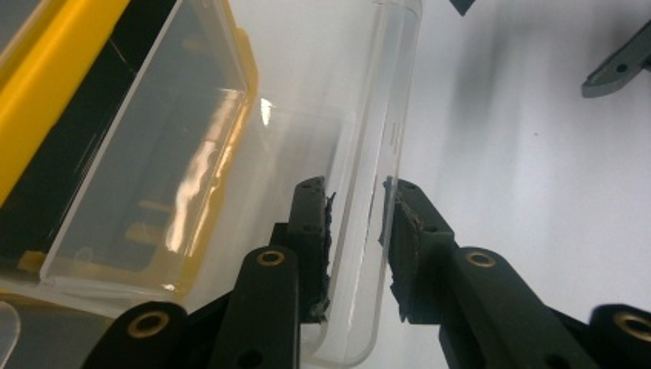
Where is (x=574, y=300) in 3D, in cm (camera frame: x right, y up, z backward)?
(13.0, -6.1, -17.1)

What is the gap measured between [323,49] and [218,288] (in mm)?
170

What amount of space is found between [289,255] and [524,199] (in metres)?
0.17

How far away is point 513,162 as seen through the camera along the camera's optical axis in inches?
7.85

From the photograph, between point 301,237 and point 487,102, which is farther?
point 487,102

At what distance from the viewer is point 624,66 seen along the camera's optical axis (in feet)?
0.41

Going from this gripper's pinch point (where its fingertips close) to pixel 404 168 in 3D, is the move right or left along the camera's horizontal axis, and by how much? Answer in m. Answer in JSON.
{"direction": "right", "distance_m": 0.038}

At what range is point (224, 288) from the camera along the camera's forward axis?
0.18 metres

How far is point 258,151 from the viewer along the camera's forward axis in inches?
8.09

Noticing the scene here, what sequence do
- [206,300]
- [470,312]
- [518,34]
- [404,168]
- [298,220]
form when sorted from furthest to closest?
[518,34]
[404,168]
[206,300]
[298,220]
[470,312]

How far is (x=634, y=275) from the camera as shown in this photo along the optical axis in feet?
0.57

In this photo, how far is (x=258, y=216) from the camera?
0.625ft

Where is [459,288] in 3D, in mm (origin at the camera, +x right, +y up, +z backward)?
(27, -21, -66)

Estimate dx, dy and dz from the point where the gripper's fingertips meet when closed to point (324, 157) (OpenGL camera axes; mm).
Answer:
(-10, 23, -91)

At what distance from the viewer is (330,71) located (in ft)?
0.74

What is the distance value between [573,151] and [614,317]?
0.593 feet

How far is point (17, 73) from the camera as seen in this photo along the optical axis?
79 mm

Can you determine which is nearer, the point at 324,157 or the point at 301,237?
the point at 301,237

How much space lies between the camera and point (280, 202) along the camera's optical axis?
193mm

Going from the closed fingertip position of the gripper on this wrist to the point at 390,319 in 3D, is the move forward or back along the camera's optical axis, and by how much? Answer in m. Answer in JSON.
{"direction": "forward", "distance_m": 0.057}

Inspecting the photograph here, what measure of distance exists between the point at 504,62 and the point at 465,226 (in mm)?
123

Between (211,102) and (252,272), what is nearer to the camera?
(252,272)

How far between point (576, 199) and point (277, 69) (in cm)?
20.2

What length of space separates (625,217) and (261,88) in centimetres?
23.1

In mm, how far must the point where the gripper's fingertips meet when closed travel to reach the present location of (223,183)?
103

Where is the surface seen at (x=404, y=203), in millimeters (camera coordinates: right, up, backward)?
(21, -5, -86)

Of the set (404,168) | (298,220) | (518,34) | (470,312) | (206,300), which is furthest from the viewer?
(518,34)
